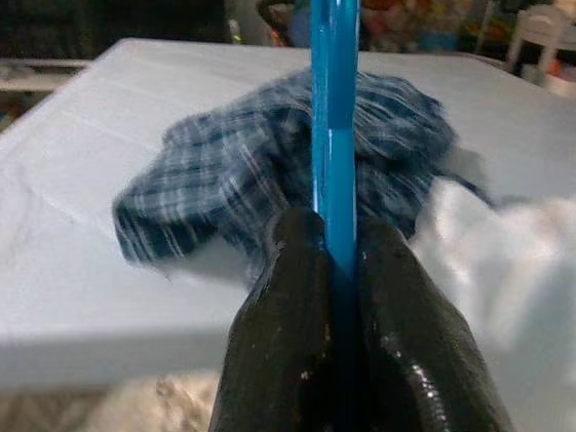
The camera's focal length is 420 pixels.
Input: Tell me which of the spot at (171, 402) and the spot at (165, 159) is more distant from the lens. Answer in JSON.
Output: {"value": "spot at (171, 402)"}
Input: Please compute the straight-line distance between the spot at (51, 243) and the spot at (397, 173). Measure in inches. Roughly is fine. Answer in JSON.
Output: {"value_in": 9}
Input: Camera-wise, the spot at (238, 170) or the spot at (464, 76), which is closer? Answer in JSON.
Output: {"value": "spot at (238, 170)"}
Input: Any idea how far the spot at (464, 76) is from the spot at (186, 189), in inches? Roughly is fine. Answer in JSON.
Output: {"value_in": 27}
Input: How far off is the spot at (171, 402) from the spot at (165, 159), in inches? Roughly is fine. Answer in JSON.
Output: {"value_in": 34}
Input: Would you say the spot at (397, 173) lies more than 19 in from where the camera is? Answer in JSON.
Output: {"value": false}
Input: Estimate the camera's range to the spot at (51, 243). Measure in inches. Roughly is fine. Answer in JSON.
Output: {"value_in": 11}
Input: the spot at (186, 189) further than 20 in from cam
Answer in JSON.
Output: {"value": false}
